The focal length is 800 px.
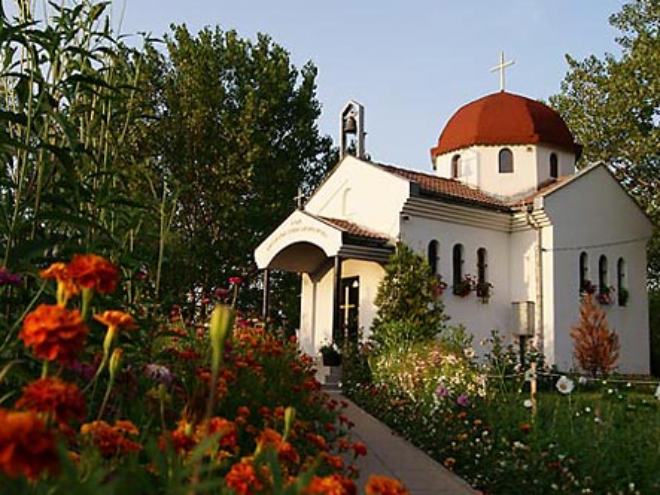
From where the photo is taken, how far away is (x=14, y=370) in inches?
80.5

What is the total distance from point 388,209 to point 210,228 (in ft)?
30.2

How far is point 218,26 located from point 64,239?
2315 centimetres

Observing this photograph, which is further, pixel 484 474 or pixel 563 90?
pixel 563 90

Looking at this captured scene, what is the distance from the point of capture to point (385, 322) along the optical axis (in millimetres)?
14389

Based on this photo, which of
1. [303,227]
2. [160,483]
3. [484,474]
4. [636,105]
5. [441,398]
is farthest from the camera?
[636,105]

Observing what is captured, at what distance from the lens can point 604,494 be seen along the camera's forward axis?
4707 mm

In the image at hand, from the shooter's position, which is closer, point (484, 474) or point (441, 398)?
point (484, 474)

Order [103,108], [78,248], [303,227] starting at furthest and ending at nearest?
[303,227] → [103,108] → [78,248]

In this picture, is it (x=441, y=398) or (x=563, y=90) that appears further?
(x=563, y=90)

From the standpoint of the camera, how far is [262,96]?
24722 millimetres

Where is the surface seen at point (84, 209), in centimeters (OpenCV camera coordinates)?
(-122, -19, 394)

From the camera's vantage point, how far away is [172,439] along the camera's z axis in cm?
196

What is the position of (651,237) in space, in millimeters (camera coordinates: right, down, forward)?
(7514, -229, 19128)

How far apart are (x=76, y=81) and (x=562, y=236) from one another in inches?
571

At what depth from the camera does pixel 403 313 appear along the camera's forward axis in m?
14.6

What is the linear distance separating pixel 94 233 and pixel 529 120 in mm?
15691

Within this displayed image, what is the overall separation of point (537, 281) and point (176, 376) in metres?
13.5

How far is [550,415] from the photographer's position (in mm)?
7084

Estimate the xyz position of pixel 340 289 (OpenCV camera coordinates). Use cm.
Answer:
(20, 82, 1560)

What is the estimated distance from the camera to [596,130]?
2068 centimetres

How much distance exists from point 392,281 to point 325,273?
120 inches

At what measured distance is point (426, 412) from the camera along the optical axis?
26.7 feet
